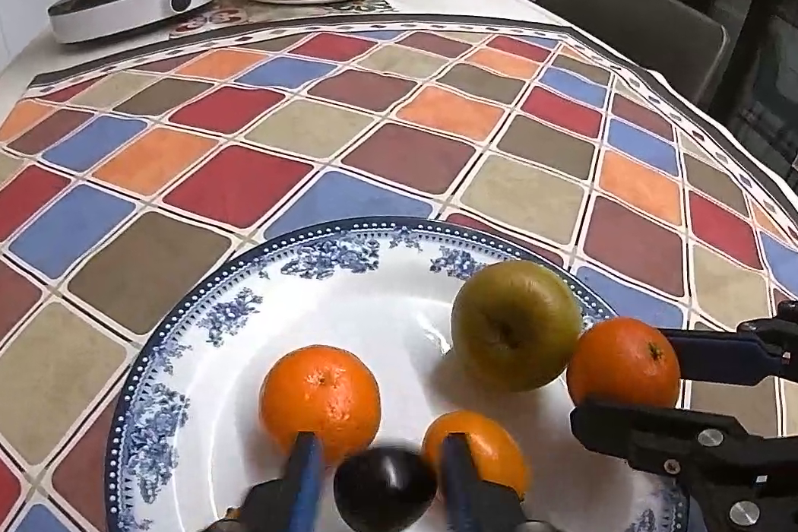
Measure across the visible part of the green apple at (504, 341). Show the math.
Actual size ≈ 4.7 cm
Opposite edges: (479, 382), (549, 270)
Size in pixels = √((549 - 479)² + (382 - 270)²) = 132 px
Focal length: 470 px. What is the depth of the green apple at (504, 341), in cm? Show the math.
Depth = focal length · actual size / size in pixels = 470 · 4.7 / 132 = 16.7 cm
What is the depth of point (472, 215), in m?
0.246
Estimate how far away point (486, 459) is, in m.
0.135
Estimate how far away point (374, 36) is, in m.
0.425
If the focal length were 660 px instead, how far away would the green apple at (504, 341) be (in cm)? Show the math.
Depth = focal length · actual size / size in pixels = 660 · 4.7 / 132 = 23.5 cm
